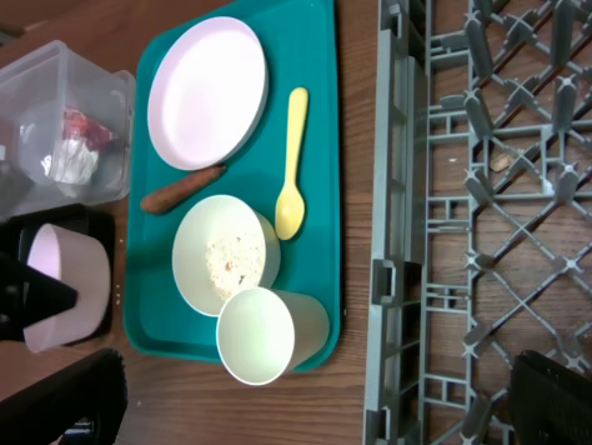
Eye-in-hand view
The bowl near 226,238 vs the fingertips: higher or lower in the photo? Higher
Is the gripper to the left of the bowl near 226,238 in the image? Nope
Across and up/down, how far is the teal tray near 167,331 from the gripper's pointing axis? Left: 18.0 centimeters and down: 24.8 centimeters
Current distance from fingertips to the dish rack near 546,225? 27.1 centimeters
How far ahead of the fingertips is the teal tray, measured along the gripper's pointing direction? 31.3 centimeters
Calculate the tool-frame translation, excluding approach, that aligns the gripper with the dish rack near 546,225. Right: 17.1 centimeters and down: 5.6 centimeters
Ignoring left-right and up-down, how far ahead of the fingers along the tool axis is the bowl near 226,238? 31.5 centimeters
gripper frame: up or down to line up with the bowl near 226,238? Down
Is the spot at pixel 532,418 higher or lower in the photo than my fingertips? Lower
